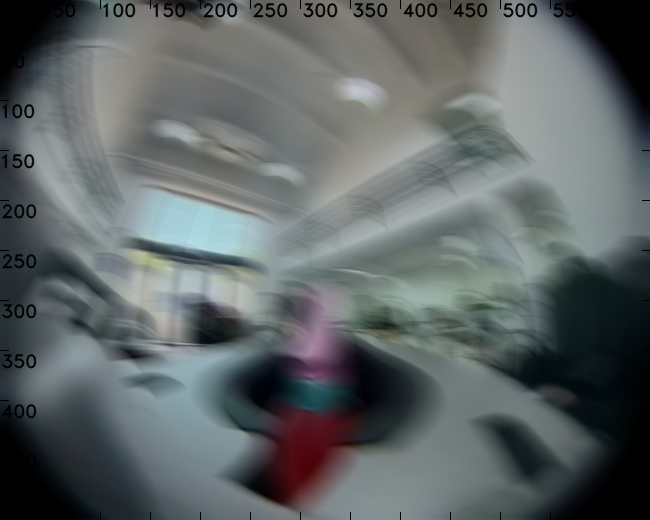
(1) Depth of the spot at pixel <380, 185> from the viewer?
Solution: ~2.59 m
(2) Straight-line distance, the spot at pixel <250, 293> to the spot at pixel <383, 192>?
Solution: ~3.74 m
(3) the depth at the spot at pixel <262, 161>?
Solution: ~3.70 m
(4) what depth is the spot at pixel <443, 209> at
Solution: ~1.69 m
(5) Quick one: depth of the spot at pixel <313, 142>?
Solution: ~3.51 m
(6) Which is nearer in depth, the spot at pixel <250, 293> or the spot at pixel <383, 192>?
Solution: The spot at pixel <383, 192>
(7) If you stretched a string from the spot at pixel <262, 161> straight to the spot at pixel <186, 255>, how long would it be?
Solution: ~3.11 m
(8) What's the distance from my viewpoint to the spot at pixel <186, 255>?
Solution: ~2.79 m
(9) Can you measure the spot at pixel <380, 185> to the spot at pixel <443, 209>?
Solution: ~1.27 m
